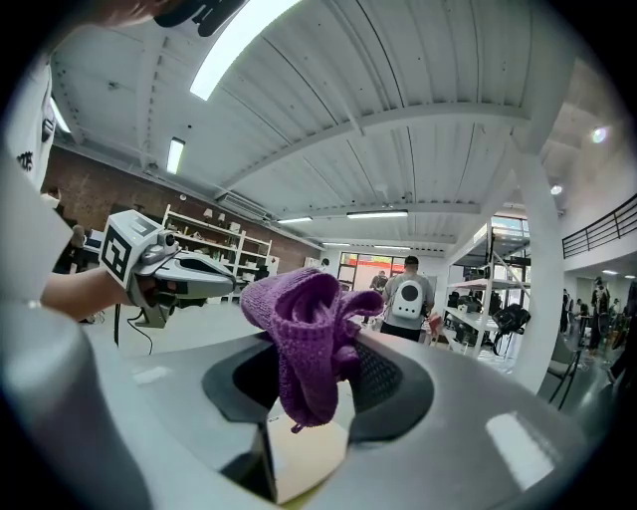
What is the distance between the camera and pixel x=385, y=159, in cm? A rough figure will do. Estimated at 174 cm.
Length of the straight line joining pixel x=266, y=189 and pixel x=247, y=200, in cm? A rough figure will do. Looks like 86 cm.
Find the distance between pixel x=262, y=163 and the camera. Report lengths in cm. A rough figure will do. That's 209 cm.
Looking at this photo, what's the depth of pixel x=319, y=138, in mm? About 1453 mm from the camera.
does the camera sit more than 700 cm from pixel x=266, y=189 no
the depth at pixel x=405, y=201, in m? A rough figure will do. It's about 2.57 m away.
